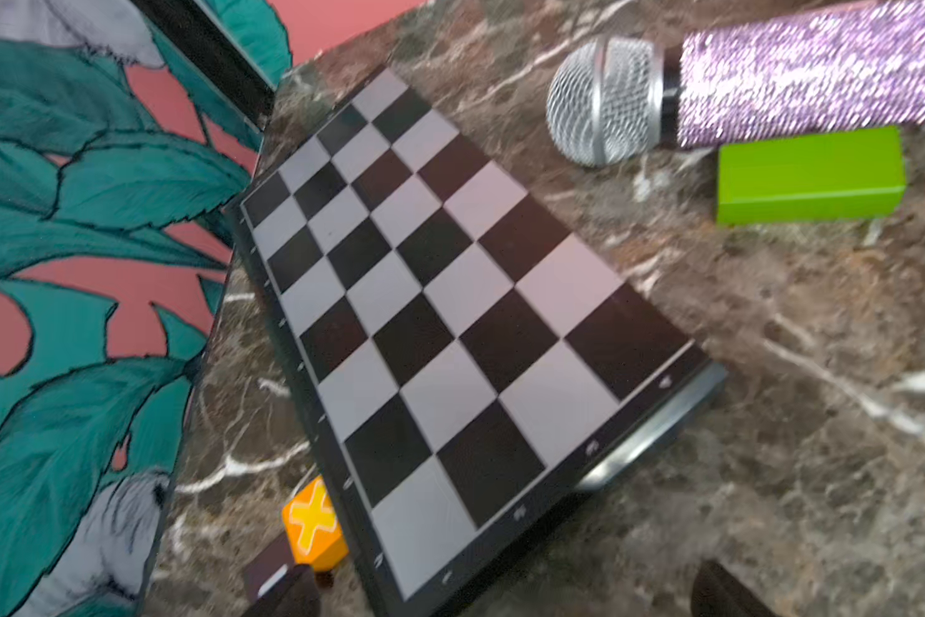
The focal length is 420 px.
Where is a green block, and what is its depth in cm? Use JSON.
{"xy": [824, 176], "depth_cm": 15.9}
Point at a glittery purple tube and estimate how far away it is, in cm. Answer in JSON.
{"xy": [853, 69], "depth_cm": 15.2}
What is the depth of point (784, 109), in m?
0.164
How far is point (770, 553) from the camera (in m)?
0.135
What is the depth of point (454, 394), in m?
0.165
